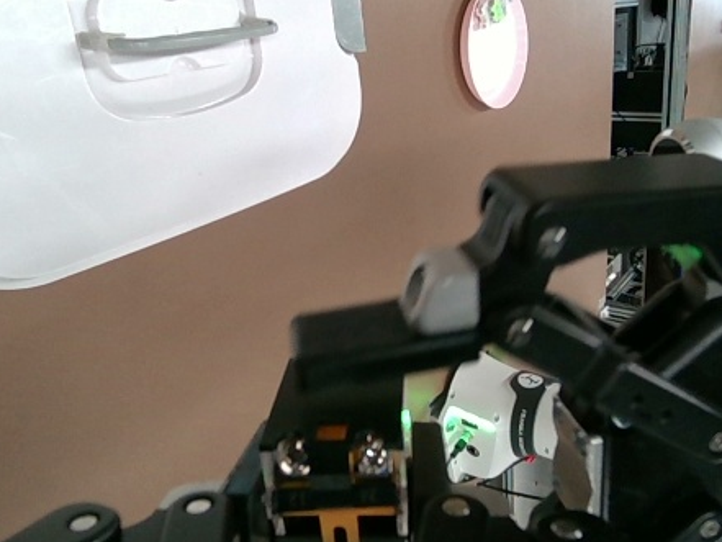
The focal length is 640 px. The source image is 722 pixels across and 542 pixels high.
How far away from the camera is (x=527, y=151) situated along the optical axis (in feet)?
3.569

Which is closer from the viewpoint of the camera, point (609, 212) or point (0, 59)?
point (609, 212)

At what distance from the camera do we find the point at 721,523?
0.150m

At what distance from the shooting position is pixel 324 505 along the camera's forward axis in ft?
0.406

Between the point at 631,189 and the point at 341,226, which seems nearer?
the point at 631,189

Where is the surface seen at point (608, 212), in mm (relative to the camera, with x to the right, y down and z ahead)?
(48, -11, 121)

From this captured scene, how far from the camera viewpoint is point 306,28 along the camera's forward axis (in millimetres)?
443

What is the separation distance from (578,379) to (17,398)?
0.471 metres

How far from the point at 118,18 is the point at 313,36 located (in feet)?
0.489

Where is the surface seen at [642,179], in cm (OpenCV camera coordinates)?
(5.9, -1.9, 13.0)

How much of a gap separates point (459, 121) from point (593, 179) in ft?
2.634

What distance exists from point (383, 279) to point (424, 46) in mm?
307

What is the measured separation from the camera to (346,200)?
29.07 inches

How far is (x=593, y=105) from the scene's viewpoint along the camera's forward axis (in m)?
1.288

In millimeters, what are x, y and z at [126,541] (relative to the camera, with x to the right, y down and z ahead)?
(-42, 48, 117)

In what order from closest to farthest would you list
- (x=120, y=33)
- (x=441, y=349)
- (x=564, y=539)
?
1. (x=564, y=539)
2. (x=441, y=349)
3. (x=120, y=33)

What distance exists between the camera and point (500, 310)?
0.132 metres

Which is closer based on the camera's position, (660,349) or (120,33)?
(660,349)

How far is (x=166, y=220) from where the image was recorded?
1.267 feet

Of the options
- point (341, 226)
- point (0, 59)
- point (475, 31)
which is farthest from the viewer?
point (475, 31)

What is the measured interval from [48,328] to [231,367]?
194mm

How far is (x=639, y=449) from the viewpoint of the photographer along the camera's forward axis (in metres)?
0.145

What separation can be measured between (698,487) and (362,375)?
0.089 metres
